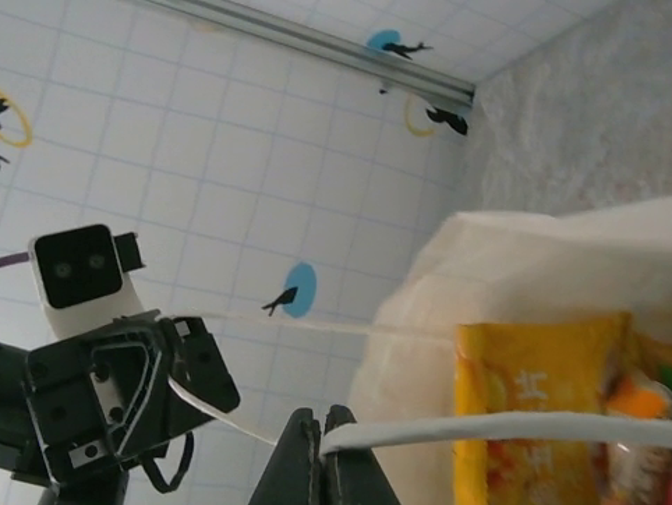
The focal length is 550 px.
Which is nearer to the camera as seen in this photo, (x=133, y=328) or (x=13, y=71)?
(x=133, y=328)

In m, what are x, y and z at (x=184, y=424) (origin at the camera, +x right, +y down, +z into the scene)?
(-0.077, 0.088, 0.278)

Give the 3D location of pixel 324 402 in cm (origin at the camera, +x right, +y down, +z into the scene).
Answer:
(-1.9, 22.9, 84.2)

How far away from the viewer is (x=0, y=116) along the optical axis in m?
0.71

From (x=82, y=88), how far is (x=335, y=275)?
45.8cm

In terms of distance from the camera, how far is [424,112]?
904 millimetres

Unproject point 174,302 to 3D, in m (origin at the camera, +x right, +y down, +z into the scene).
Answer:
(-0.233, 0.071, 0.780)

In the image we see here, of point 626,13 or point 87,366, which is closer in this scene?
point 87,366

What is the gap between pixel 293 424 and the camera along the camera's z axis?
0.08m

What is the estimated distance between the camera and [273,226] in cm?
82.6

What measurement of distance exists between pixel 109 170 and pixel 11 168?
0.13 meters

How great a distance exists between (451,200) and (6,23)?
0.71 metres

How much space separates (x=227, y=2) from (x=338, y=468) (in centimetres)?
82.6

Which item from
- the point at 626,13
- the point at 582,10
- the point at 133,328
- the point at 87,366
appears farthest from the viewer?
the point at 582,10

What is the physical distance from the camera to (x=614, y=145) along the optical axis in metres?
0.55

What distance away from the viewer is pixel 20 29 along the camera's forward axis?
720 millimetres

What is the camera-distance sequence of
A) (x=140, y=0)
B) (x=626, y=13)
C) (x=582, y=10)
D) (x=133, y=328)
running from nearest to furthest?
(x=133, y=328) < (x=626, y=13) < (x=582, y=10) < (x=140, y=0)

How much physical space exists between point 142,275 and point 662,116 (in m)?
0.65

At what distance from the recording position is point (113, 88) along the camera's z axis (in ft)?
2.48

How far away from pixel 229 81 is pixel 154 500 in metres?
0.62

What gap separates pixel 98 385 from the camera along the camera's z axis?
0.27 m

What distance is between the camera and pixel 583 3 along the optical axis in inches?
24.90

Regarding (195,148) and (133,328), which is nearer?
(133,328)
